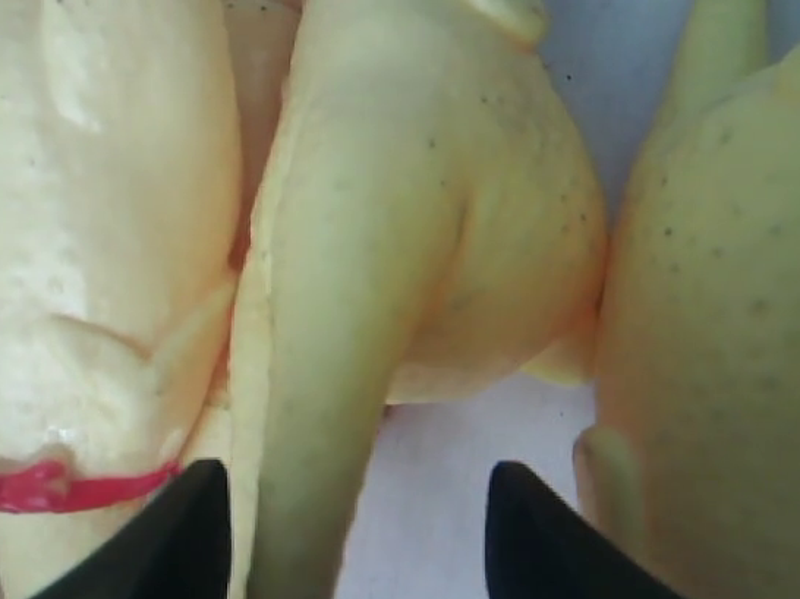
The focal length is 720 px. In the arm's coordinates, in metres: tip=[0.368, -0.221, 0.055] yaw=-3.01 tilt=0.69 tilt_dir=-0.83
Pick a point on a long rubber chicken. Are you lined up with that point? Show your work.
Long rubber chicken: pixel (698, 464)
Going straight down, the gripper lands at: (362, 510)
Gap right in the picture: about 0.050 m
Gap up in the picture: about 0.007 m
Picture right, in the arm's axes = (cos(yaw), sin(yaw)) = (cos(-3.01), sin(-3.01)) = (-0.991, -0.131)
Picture up, in the arm's axes = (-sin(yaw), cos(yaw)) = (0.131, -0.991)
Move = gap right * picture right + gap up * picture up = 0.050 * (-0.991, -0.131) + 0.007 * (0.131, -0.991) = (-0.049, -0.013) m
New position = tip + move = (0.368, -0.221) + (-0.049, -0.013) = (0.319, -0.234) m
Length of the move = sqrt((-0.049)^2 + (-0.013)^2) = 0.051 m
Lined up (within 0.02 m)? 0.051 >= 0.02, so no
